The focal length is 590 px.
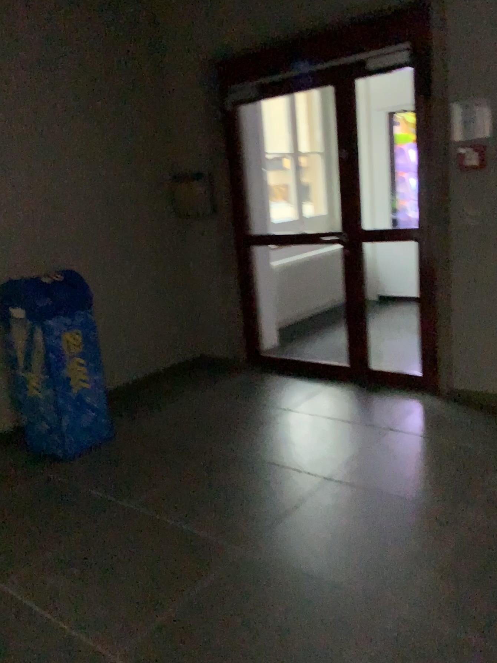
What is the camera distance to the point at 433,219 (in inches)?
142

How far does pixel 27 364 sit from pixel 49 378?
0.31 m

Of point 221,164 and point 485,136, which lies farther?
point 221,164

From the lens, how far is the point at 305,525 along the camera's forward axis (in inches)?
102

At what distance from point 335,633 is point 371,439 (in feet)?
5.10

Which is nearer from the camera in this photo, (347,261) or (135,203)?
(347,261)

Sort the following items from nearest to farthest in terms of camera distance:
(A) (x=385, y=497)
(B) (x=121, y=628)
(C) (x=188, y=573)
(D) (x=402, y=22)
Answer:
(B) (x=121, y=628) < (C) (x=188, y=573) < (A) (x=385, y=497) < (D) (x=402, y=22)

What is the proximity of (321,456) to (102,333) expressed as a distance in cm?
201

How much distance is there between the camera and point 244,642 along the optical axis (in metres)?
1.96

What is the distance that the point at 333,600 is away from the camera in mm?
2111

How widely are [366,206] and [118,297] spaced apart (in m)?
1.97

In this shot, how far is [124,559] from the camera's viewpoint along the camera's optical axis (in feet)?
8.20

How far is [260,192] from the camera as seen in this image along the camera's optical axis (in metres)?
4.58

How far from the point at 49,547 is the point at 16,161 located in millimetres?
2416

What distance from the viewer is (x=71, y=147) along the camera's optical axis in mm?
4080

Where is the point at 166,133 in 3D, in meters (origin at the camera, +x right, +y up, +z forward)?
(-0.65, 1.56, 4.65)

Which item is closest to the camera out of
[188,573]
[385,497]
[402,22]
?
[188,573]

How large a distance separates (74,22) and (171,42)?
31.2 inches

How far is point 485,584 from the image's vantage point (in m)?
2.12

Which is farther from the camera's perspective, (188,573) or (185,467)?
(185,467)

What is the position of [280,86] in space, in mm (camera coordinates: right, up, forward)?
(224, 1727, 4150)

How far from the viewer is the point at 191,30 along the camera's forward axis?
449 centimetres

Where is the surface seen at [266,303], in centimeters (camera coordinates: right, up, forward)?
(15, 24, 498)
